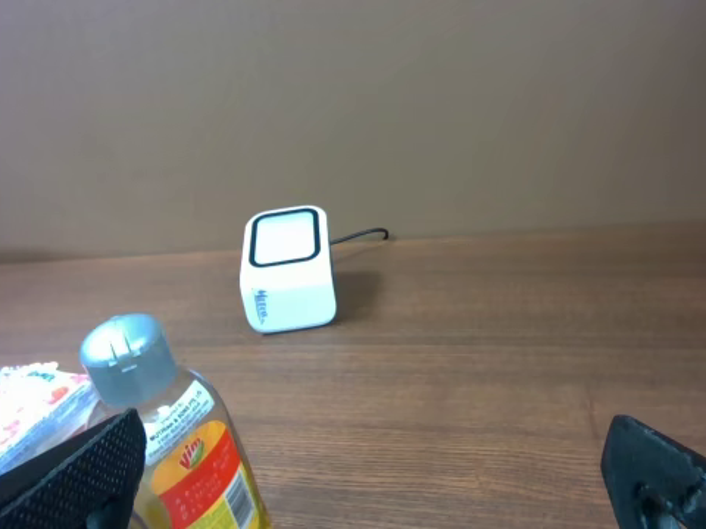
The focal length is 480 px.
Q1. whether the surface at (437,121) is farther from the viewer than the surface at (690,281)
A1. Yes

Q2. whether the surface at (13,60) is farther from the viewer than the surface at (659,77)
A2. Yes

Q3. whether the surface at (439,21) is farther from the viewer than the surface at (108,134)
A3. No

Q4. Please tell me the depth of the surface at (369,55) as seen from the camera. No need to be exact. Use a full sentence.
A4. The surface at (369,55) is at a depth of 532 mm.

